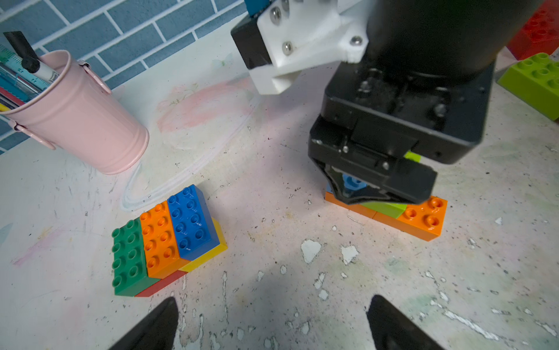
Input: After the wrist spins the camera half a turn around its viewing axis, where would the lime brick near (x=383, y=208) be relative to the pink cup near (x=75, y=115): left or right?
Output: Left
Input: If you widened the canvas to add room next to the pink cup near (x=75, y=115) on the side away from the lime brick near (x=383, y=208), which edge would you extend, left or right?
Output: Left
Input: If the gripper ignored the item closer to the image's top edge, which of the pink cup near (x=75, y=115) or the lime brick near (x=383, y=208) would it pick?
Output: The lime brick
